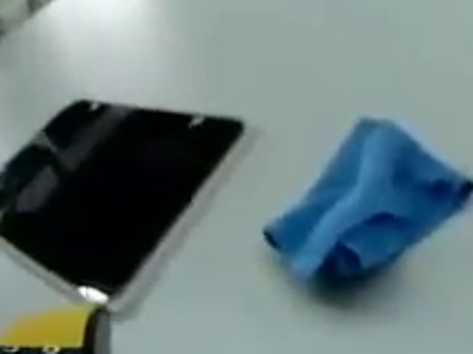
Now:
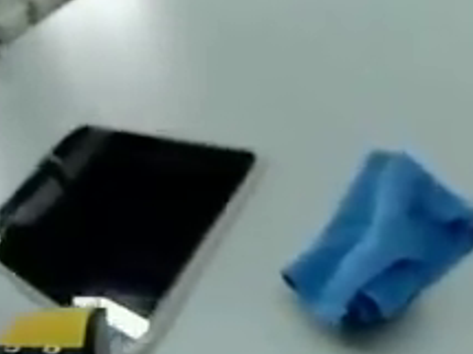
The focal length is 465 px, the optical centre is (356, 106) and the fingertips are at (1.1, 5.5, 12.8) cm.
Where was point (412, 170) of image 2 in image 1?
[399, 137]
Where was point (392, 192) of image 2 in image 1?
[377, 155]
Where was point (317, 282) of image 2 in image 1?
[298, 238]
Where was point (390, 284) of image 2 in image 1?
[371, 237]
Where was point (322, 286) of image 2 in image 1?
[303, 241]
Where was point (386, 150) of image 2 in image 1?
[374, 118]
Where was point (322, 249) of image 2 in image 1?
[305, 207]
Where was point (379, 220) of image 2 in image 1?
[363, 180]
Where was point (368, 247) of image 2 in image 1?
[350, 203]
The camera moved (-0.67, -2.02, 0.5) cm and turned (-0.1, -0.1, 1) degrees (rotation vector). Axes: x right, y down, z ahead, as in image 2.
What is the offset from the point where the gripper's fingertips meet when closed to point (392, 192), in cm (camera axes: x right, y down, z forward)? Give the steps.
Same point in image 1: (377, 155)
Lens distortion: small
Corrected for the turn = (377, 155) rotated by (0.1, 0.1, -1) degrees = (379, 154)
Disparity in y = 154 − 192 = -38 px
Pixels from centre = 154 − 106 = 48 px
Depth = (focal length × move down − pixels from centre × move ahead) / disparity = (465 × (-2.02) − 48 × 0.5) / (-38) = (-939.3 − 24) / (-38) = -963.3 / (-38) = 25.3 cm
Right of the camera = (x − centre x) × depth / focal length = (392 − 356) × 25.3 / 465 = 2.0 cm
Down from the camera = (y − centre y) × depth / focal length = (192 − 106) × 25.3 / 465 = 4.7 cm
From the fingertips = (right, down, depth) − fingertips = (2.0, 4.7, 25.3) − (1.1, 5.5, 12.8) = (0.9, -0.8, 12.5) cm
Between the fingers? no
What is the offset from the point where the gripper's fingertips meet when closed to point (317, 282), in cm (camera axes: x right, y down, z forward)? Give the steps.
Same point in image 1: (298, 238)
Lens distortion: too large to triangulate
Estimated depth ≈ 19.9 cm
Right of the camera ≈ -1.7 cm
Down from the camera ≈ 7.9 cm
From the fingertips = (right, down, depth) − fingertips = (-1.7, 7.9, 19.9) − (1.1, 5.5, 12.8) = (-2.8, 2.4, 7.1) cm
Between the fingers? no
